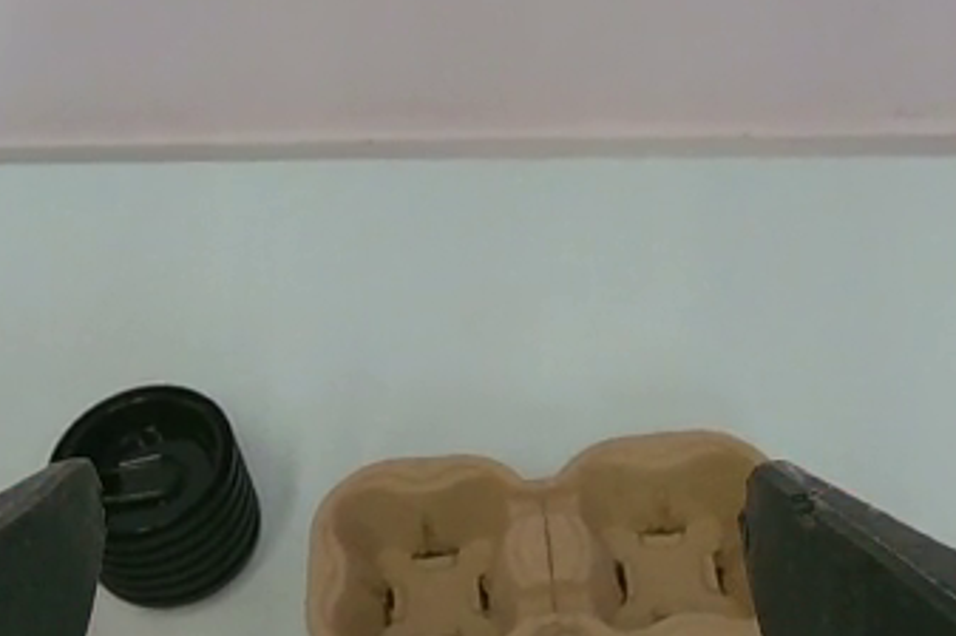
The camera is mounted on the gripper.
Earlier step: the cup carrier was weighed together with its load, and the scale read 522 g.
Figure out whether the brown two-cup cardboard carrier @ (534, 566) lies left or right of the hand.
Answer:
right
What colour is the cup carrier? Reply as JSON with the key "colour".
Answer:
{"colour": "brown"}
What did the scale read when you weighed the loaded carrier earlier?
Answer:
It read 522 g.
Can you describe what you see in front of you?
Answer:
A stack of black lids and a brown moulded cup carrier sit on a pale, plain surface. The lids are on the left, and the carrier is at the bottom of the view, partly cut off. My two dark gripper fingers show at the lower left and right edges.
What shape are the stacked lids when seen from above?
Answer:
The stacked lids are round.
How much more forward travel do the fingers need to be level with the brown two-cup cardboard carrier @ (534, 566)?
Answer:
5.9 inches
